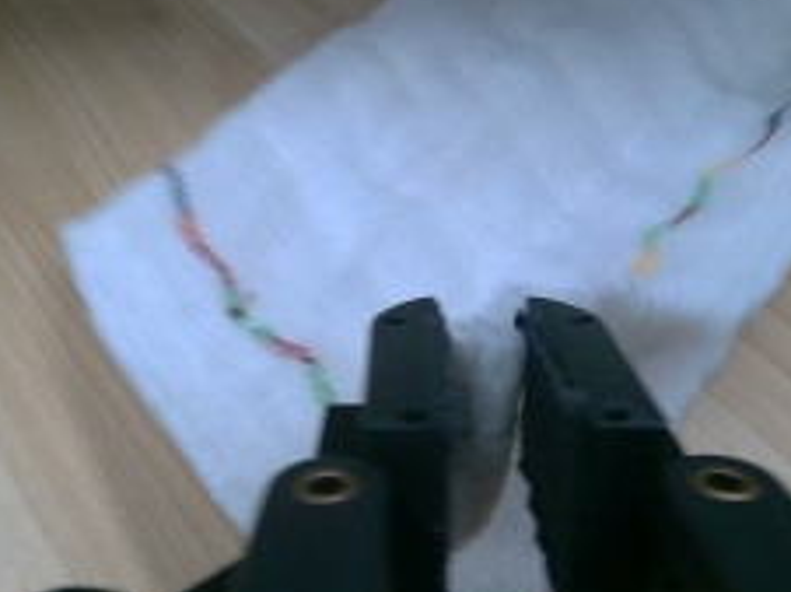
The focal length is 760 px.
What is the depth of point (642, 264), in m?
0.194
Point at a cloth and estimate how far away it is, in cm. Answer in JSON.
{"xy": [575, 131], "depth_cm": 21.7}
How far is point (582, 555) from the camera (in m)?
0.078
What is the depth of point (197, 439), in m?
0.162
